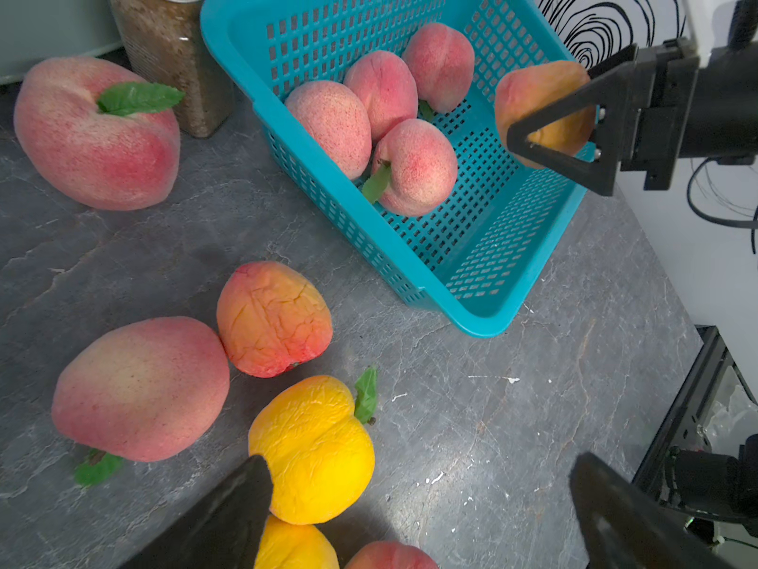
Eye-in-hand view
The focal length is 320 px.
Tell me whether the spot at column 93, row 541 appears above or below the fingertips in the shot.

In the shot, the spot at column 93, row 541 is below the fingertips.

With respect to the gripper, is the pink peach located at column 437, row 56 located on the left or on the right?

Right, that's it.

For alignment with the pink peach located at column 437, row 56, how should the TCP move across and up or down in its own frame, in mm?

Move 18 mm to the right and 140 mm up.

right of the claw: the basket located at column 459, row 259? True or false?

True.

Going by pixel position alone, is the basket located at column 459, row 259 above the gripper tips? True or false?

True.

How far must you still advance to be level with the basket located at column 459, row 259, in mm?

Something like 257 mm.

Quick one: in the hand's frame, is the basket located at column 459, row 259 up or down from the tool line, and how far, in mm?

The gripper's vertical error to the basket located at column 459, row 259, expressed in its own frame, is 42 mm down.

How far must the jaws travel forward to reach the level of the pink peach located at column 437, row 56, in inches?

Roughly 13 in ahead of the tips.

